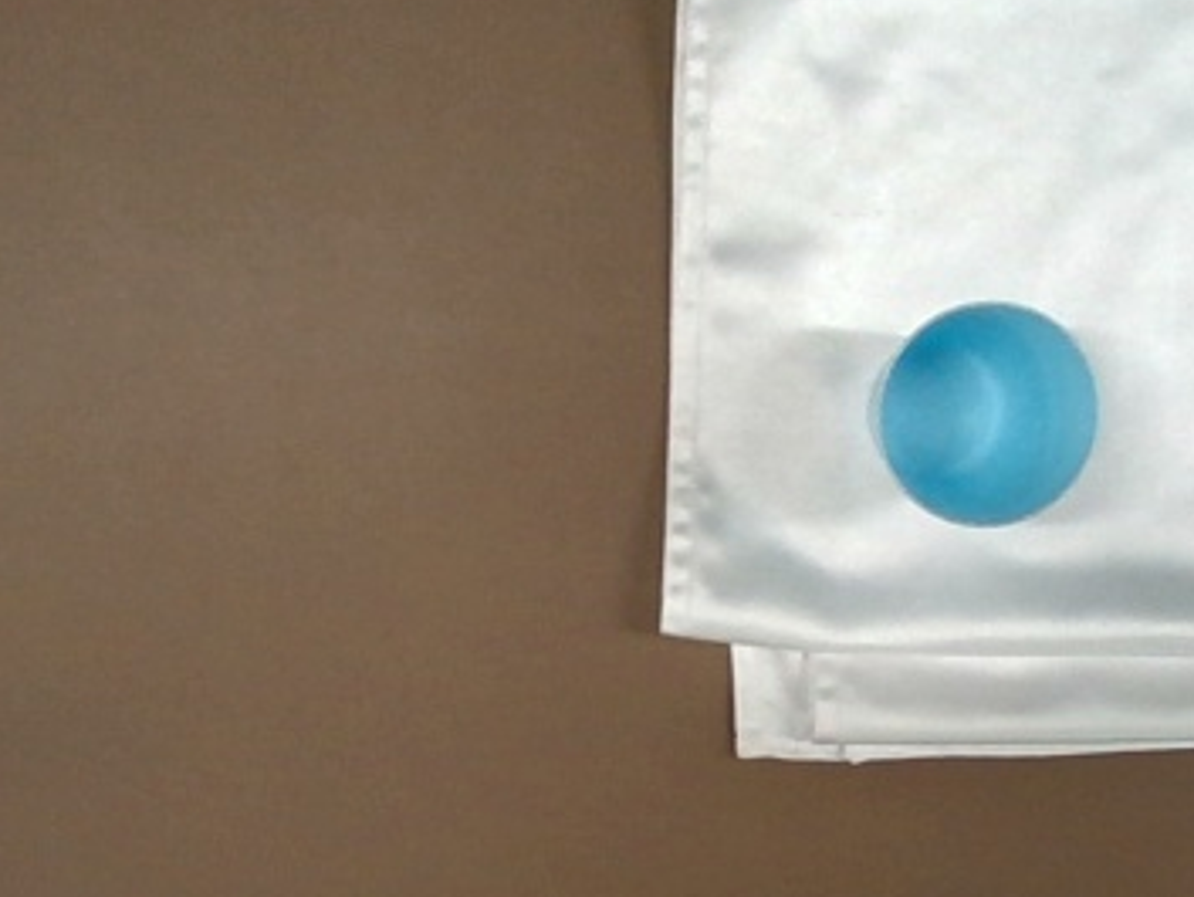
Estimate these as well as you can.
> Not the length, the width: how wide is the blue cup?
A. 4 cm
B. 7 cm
B.
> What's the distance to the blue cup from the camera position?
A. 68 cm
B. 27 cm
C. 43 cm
C.
